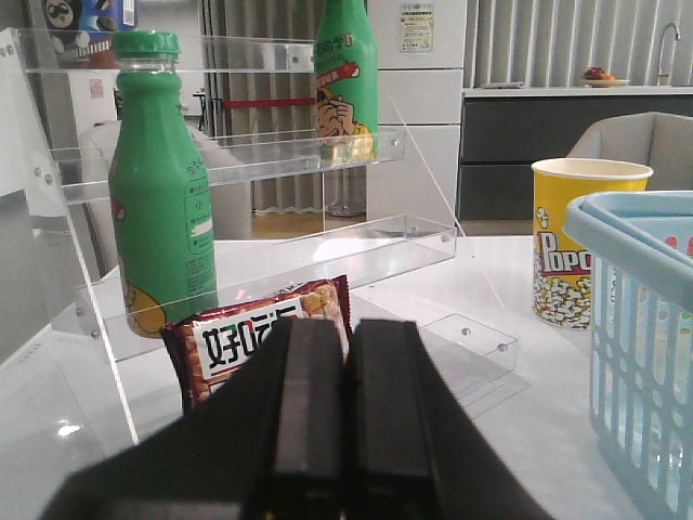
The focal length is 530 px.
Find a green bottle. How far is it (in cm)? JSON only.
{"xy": [157, 184], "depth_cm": 34.4}
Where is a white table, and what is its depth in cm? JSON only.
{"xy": [520, 379], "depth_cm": 50.4}
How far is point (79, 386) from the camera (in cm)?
50.4
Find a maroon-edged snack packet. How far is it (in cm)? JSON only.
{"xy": [225, 338], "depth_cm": 34.8}
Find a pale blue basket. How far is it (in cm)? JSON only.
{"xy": [639, 326], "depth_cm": 32.8}
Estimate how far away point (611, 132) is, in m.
1.618
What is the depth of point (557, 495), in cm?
36.4
